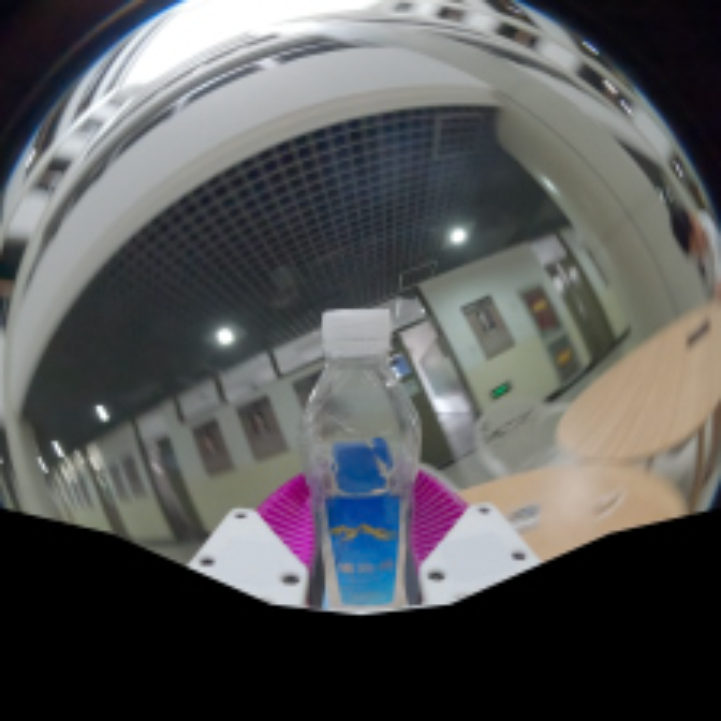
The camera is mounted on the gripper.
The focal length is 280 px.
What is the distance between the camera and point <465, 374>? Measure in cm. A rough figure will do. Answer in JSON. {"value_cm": 391}
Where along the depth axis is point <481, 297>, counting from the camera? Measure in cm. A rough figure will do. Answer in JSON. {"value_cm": 408}
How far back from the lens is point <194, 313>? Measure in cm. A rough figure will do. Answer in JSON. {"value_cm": 229}
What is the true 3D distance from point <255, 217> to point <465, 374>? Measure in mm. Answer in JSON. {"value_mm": 3394}
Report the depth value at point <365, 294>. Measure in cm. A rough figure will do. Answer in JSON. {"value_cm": 368}
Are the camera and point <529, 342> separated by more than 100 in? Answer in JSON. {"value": true}
